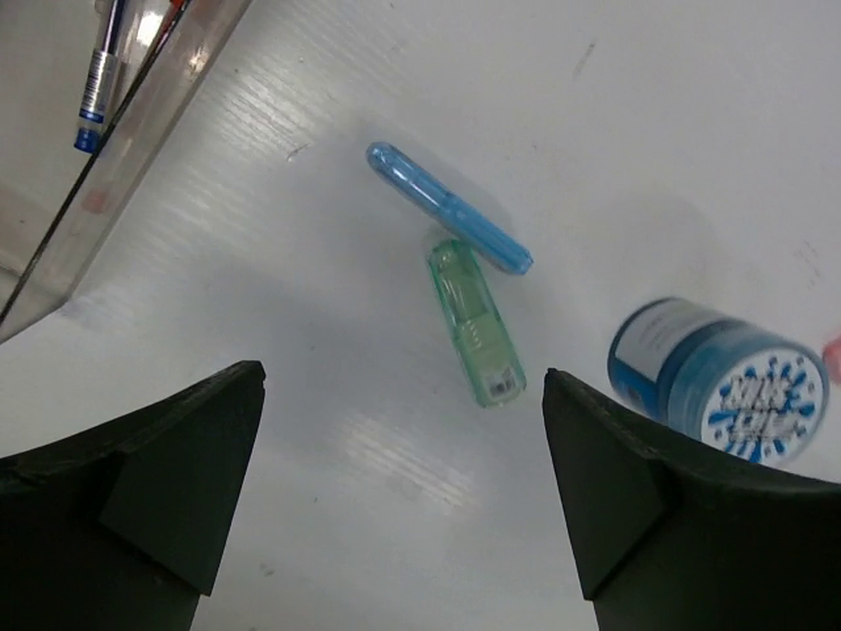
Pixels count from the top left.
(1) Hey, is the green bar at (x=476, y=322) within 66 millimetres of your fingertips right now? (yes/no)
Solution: No.
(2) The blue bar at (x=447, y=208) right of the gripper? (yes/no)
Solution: Yes.
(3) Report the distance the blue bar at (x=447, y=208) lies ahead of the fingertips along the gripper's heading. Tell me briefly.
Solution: Approx. 91 millimetres.
